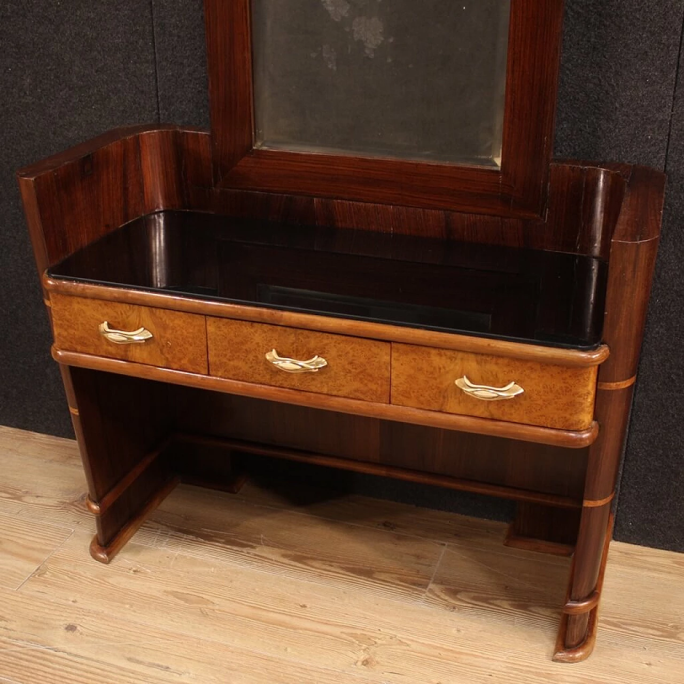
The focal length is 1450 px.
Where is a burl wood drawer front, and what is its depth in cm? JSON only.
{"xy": [527, 407], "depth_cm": 250.1}
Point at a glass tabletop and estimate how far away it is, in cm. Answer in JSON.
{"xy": [356, 277], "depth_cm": 267.7}
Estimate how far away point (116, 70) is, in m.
3.036
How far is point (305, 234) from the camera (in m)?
2.864
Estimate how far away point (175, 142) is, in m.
2.961
